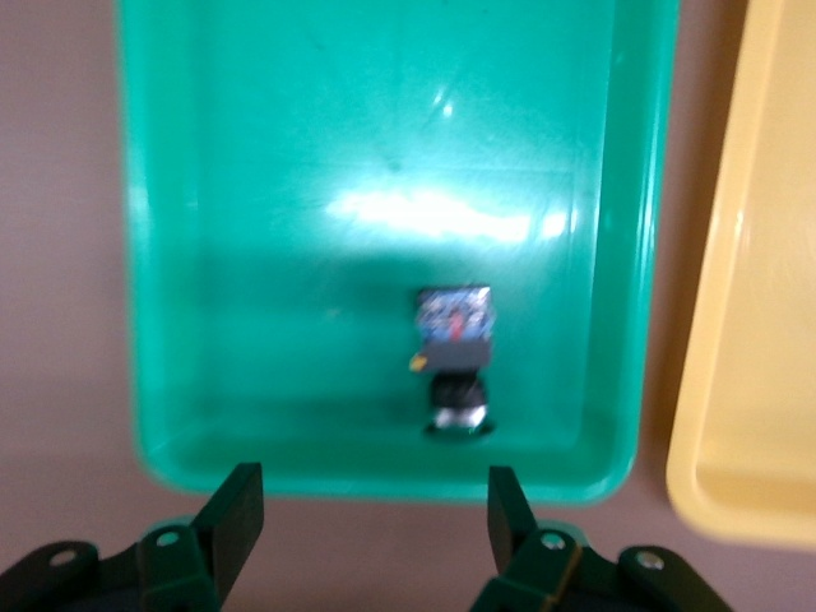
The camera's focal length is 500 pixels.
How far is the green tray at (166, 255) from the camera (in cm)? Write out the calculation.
Physical size ≈ 25.1 cm
Edge pixels: (128, 251), (654, 251)
Apparent size = 654 − 128 = 526 px
Depth = focal length × physical size ÷ apparent size = 500 × 25.1 ÷ 526 = 23.9 cm
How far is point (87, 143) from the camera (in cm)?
25.0
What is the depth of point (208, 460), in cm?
25.5
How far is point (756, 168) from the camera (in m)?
0.249
